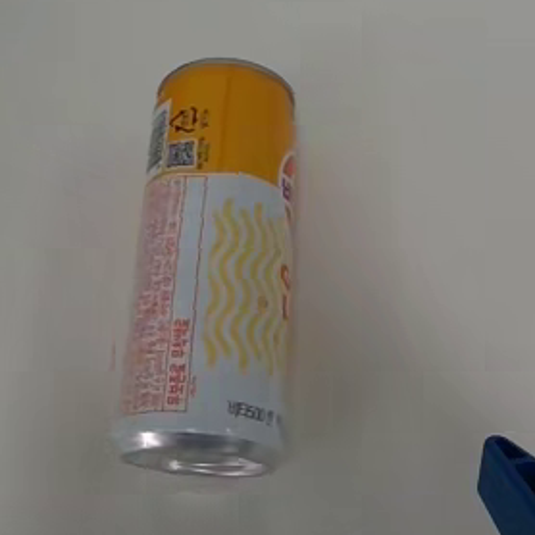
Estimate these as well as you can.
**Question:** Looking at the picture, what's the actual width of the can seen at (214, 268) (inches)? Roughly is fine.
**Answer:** Around 2 inches across.

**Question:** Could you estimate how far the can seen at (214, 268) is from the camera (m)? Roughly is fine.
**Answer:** 0.23 metres.

